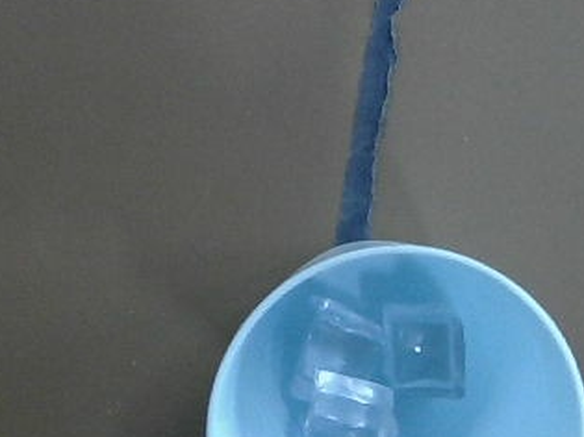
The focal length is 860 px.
[request] Report the depth value at the spot at (60, 274). Answer in cm. Round it. Spell it out.
[reply] Twenty-six centimetres
[request] From where this photo was taken, how far away is the spot at (295, 258)? Answer in cm. Round it. Spell it out.
[reply] Twenty-six centimetres
[request] what depth is the spot at (316, 402) at
Answer in cm. Round it. Spell it out.
[reply] Twenty-five centimetres
[request] Measure how far the spot at (295, 258) and the spot at (225, 173) are from each other. Answer in cm. Round it. Spell it out.
[reply] Three centimetres
